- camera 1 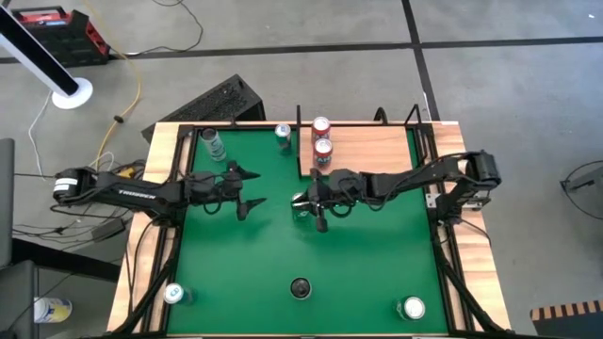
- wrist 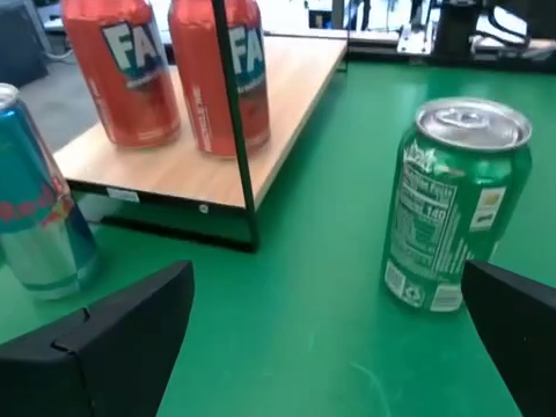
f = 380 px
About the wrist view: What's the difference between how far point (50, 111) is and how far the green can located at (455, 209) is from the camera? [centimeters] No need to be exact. Approximately 210 centimetres
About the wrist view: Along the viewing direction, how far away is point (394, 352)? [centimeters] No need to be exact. Approximately 23 centimetres
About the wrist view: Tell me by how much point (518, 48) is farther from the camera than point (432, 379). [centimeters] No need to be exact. Approximately 36 centimetres
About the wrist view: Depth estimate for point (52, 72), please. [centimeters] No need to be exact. Approximately 286 centimetres
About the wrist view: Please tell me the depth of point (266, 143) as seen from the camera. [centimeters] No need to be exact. Approximately 32 centimetres
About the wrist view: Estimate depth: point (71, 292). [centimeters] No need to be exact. Approximately 27 centimetres
